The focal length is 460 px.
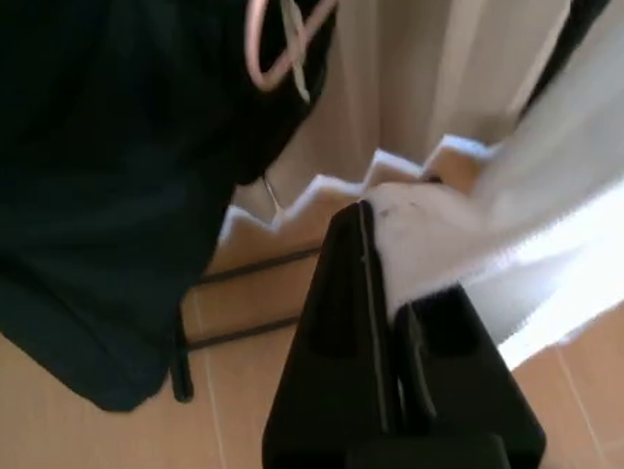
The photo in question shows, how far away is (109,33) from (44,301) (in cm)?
20.7

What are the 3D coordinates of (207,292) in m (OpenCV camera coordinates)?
(-0.268, 0.150, 1.213)

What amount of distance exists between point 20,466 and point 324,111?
1072 mm

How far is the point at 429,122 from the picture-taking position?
1038mm

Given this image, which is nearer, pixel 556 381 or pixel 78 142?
pixel 78 142

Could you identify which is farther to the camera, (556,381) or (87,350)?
(556,381)

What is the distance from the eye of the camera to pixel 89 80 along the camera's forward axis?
282mm

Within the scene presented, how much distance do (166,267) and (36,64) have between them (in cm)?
27.2

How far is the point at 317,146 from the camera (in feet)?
3.625

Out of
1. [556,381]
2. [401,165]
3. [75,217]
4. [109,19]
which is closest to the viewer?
[109,19]

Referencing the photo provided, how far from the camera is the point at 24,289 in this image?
34.7cm

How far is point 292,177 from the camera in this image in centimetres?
116.1

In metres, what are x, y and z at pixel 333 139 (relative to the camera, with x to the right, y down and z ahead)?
(0.050, -0.213, 1.041)

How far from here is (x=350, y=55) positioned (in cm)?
79.3

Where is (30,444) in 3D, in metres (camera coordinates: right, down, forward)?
(-0.659, 0.493, 1.115)

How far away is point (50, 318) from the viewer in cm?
36.8

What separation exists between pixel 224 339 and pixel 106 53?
0.961 m

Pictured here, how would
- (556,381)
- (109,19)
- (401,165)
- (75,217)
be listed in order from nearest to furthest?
(109,19) < (75,217) < (556,381) < (401,165)

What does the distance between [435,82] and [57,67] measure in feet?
2.565

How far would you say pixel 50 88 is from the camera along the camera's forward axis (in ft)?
0.875

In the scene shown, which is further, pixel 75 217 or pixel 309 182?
pixel 309 182

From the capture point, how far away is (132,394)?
453 millimetres

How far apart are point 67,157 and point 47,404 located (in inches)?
42.35
